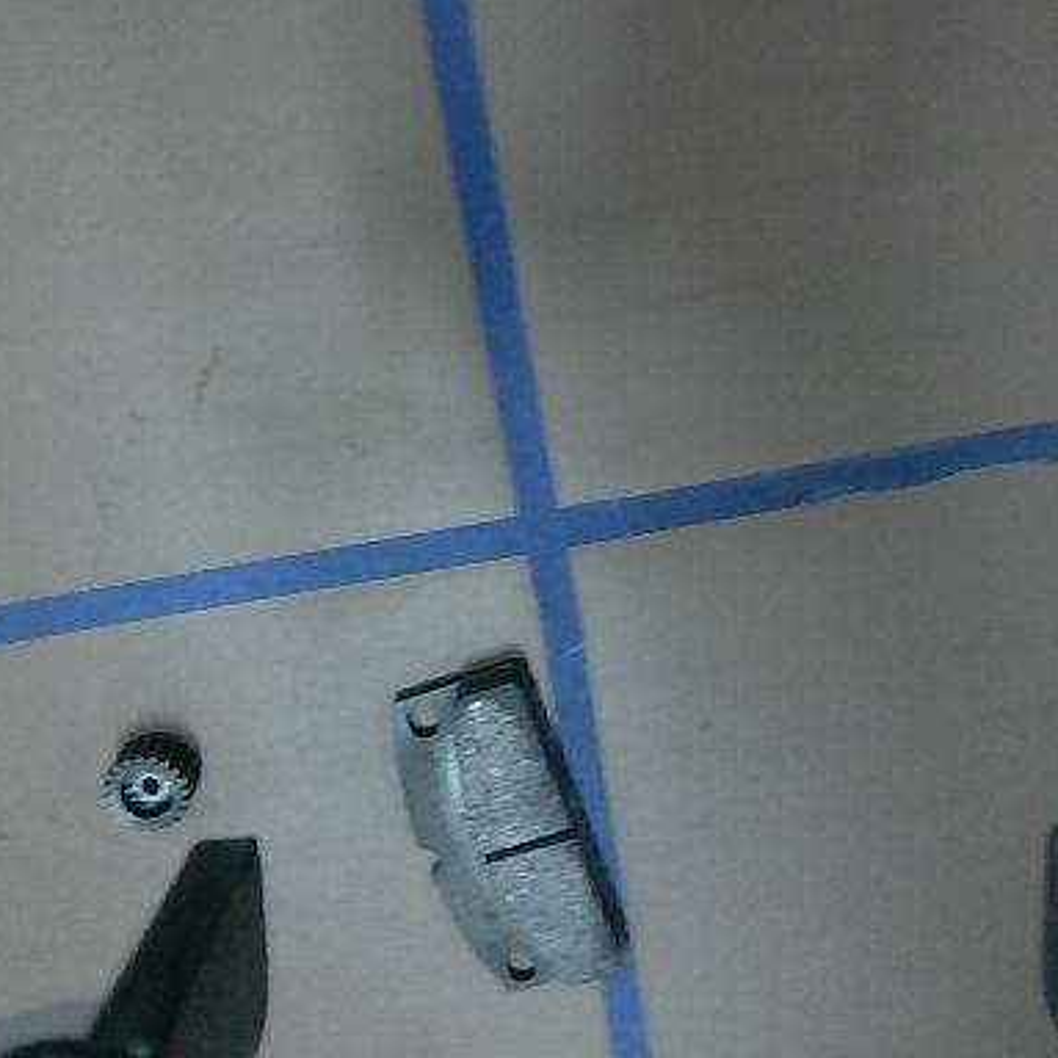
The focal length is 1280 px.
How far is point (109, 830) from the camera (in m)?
0.325
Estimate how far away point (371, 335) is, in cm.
29.4
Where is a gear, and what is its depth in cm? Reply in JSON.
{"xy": [156, 774], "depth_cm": 31.2}
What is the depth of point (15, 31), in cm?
27.6
